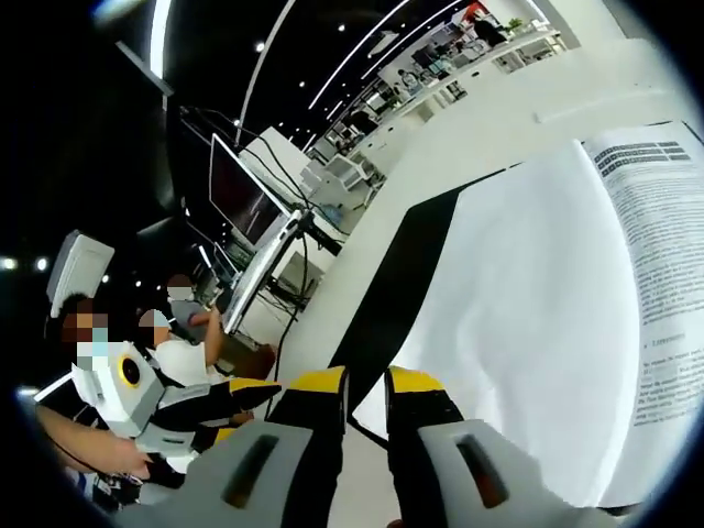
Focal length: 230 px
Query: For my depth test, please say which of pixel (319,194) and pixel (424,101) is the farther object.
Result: pixel (319,194)
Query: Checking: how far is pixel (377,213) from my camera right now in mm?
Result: ~542 millimetres
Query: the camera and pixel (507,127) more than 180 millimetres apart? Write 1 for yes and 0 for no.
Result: 1
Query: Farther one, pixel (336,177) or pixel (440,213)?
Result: pixel (336,177)
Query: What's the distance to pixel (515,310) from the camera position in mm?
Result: ~144 millimetres
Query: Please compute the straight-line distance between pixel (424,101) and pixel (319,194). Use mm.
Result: ~2367 millimetres
